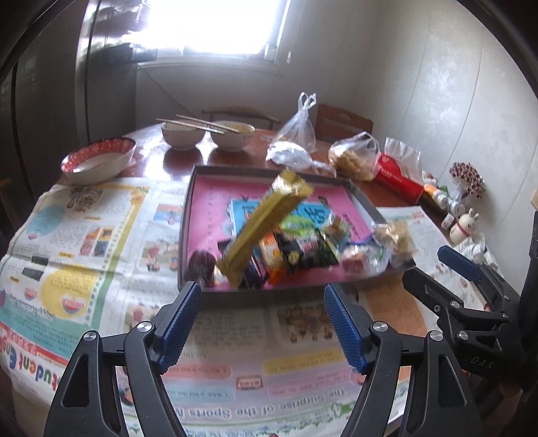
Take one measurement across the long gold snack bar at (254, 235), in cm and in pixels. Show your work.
Real size ≈ 11.4 cm
Opposite edges: (224, 275), (300, 177)
Size in pixels = √((300 − 224)² + (275 − 177)²) = 124 px
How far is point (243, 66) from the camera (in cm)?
97.6
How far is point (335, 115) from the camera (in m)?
1.098
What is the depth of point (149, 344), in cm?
6.2
